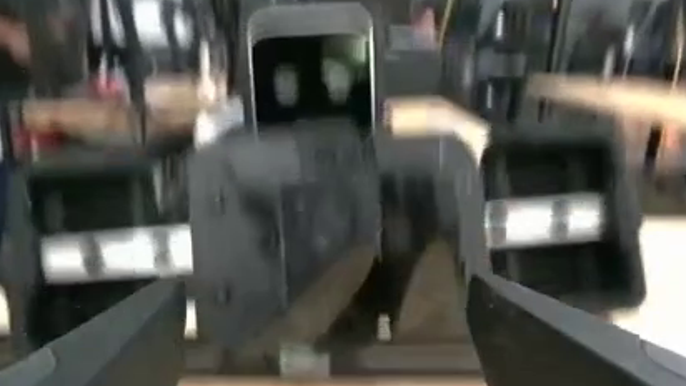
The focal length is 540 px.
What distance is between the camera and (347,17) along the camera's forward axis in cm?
18.3

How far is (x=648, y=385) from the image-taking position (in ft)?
0.22

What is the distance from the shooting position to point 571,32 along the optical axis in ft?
12.17

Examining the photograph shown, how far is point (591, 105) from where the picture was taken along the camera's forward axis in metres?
2.91

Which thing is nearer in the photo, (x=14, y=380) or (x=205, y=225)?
(x=14, y=380)

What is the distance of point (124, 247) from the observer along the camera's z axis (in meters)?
0.15

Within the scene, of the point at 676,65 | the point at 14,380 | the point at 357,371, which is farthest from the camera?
the point at 676,65

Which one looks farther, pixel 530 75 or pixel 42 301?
pixel 530 75

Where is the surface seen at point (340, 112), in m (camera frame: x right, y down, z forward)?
(-0.001, -0.028, 0.190)

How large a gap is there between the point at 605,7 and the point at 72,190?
4.13 m

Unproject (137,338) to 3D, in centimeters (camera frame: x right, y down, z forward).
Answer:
(-3.0, 2.1, 7.6)

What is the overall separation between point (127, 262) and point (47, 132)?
78.98 inches

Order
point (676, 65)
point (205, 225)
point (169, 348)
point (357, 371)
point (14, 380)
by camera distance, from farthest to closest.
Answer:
point (676, 65) > point (357, 371) > point (205, 225) > point (169, 348) > point (14, 380)

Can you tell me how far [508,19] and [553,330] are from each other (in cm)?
393.6

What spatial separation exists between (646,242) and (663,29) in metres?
3.27

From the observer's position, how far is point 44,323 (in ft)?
0.48

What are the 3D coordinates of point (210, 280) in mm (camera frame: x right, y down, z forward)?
(-33, 22, 133)

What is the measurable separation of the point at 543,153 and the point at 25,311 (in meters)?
0.16

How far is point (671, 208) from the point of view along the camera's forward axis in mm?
3170

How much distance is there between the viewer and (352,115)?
19.1 cm

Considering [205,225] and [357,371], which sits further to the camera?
[357,371]

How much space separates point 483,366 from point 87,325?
0.07 meters

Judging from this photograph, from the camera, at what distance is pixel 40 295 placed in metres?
0.14
